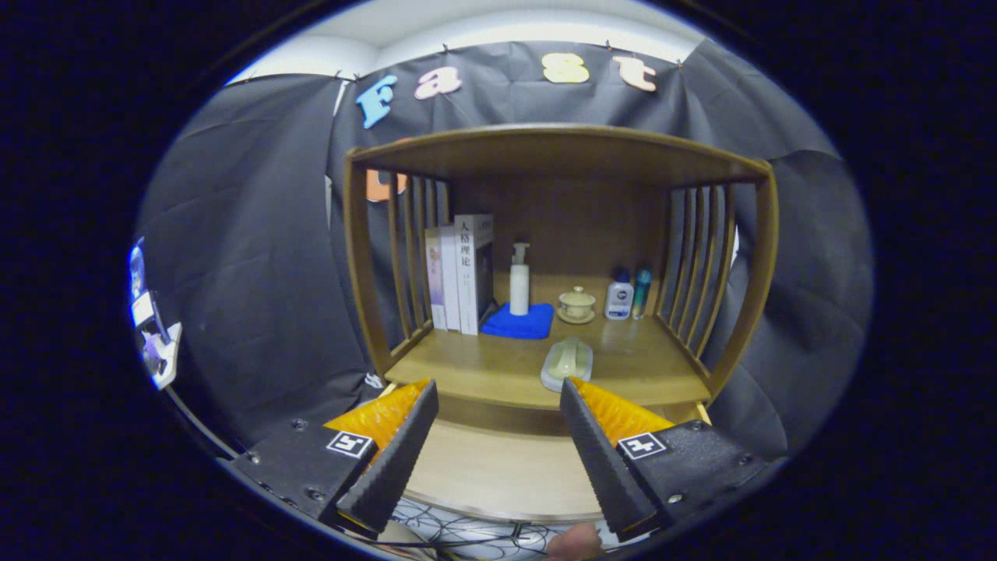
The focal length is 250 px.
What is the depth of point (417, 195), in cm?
44.1
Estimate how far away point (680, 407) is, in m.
0.27
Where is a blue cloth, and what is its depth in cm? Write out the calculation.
Position in the image: (510, 326)
Edges: (486, 321), (551, 321)
Apparent span = 551 − 486 = 65 px
True span ≈ 14.1 cm
Distance from the camera = focal length × true span ÷ apparent span = 250 × 14.1 ÷ 65 = 54.2 cm
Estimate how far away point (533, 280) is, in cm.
61.4
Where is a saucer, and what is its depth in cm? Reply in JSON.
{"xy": [586, 318], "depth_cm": 54.7}
